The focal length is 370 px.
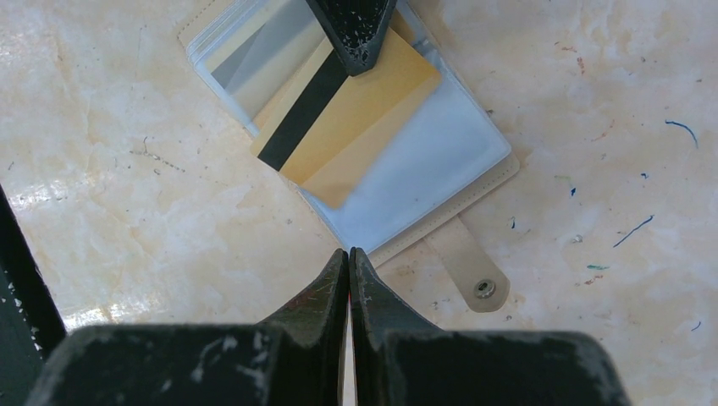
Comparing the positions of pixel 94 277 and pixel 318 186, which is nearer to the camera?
pixel 318 186

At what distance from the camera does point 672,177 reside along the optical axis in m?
0.18

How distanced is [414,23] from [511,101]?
2.41 inches

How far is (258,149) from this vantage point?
7.11 inches

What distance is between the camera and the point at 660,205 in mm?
187

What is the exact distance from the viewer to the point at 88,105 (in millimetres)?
196

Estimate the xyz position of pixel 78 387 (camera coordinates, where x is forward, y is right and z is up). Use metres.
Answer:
(0.030, -0.023, -0.015)

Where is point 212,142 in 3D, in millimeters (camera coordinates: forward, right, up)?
(196, -79, 34)

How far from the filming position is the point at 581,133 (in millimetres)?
183

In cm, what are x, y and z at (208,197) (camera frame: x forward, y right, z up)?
(20.2, -8.3, 0.4)

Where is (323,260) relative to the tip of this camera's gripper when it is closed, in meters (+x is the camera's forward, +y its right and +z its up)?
(0.055, -0.016, -0.010)

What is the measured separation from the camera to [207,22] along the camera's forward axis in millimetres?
184

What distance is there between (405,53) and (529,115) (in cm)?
7.1

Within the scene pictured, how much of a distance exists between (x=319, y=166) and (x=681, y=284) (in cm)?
20.2

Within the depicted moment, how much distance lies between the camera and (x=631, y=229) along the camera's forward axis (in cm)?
19.0

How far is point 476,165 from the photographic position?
0.18 meters

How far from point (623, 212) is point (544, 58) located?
90 mm

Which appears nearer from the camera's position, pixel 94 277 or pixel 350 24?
pixel 350 24

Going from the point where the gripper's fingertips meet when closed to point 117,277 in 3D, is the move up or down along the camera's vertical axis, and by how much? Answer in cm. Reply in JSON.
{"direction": "down", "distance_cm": 2.2}

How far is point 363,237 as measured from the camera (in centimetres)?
18.8

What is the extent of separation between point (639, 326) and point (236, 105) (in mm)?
244

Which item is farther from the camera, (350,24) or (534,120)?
(534,120)

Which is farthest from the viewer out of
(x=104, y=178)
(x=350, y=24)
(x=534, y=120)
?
(x=104, y=178)

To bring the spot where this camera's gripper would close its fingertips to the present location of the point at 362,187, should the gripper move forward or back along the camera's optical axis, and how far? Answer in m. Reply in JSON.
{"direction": "forward", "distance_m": 0.036}

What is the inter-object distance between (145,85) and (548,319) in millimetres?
253

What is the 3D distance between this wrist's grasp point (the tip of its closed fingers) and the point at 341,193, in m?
0.05

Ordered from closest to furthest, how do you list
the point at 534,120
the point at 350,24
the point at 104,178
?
the point at 350,24 < the point at 534,120 < the point at 104,178
